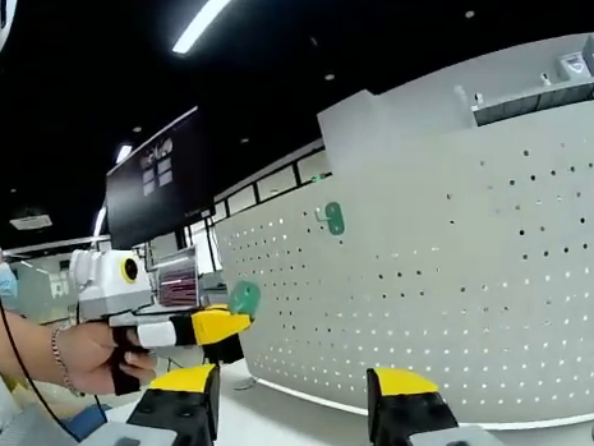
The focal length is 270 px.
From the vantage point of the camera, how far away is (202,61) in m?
2.16

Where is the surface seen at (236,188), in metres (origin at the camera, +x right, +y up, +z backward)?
(-1.137, 0.666, -5.044)

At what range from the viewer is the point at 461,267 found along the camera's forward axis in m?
0.26

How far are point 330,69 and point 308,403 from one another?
3.08m

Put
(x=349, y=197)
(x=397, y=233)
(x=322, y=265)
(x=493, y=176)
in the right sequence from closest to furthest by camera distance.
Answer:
(x=493, y=176) → (x=397, y=233) → (x=349, y=197) → (x=322, y=265)

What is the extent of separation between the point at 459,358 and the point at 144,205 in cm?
95.5

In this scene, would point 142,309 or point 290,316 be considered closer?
point 142,309

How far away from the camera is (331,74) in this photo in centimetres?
275.0

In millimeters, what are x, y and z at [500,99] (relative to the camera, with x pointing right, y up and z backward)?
(1623, 1028, -1539)

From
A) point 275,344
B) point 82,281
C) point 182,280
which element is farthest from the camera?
point 182,280

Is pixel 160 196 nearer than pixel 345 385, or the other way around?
pixel 345 385

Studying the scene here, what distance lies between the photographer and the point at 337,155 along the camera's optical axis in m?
3.09

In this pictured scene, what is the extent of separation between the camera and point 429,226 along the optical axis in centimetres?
27.9

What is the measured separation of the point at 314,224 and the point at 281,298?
0.15 metres

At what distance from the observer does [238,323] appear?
0.686 feet

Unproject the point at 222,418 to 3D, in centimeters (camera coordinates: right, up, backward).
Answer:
(-13.7, -36.2, -39.2)

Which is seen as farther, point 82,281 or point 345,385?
point 345,385

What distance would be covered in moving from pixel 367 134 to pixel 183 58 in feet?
6.82

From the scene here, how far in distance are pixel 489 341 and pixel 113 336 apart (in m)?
0.39

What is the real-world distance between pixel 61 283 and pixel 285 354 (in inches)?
232.26

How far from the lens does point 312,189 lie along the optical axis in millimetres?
390

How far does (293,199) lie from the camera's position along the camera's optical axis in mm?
417

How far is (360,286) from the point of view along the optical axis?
1.137ft
